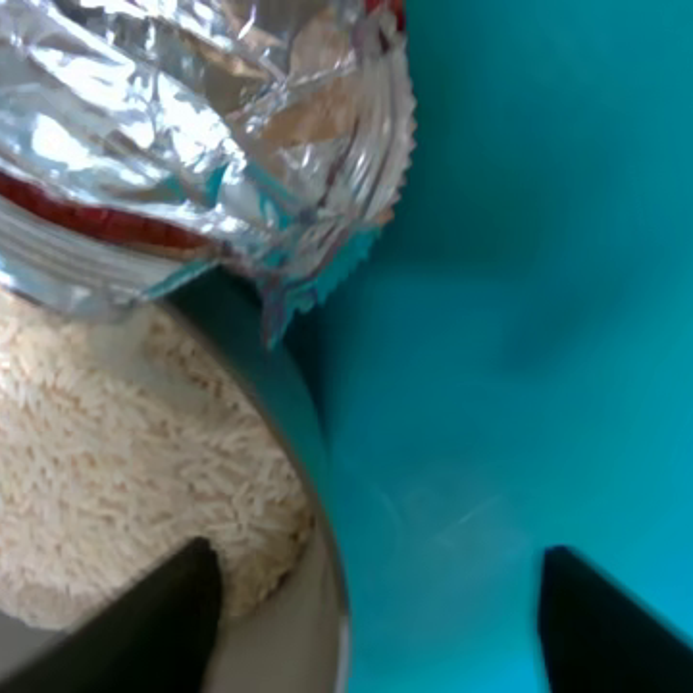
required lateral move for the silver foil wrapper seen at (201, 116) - left
